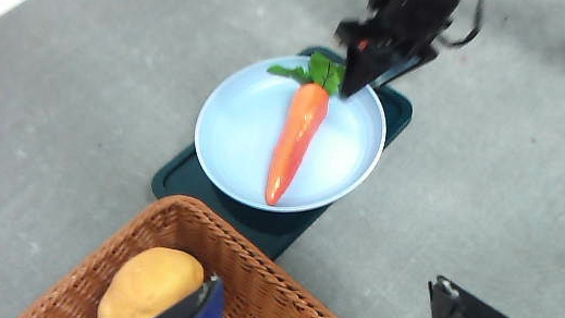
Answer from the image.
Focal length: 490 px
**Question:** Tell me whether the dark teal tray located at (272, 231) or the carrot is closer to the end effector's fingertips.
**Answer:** Closer one's the dark teal tray.

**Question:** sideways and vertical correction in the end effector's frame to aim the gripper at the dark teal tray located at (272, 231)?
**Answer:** Go 5.6 cm to the left and 13.6 cm down.

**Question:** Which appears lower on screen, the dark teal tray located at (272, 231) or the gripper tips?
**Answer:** The gripper tips are lower in the image.

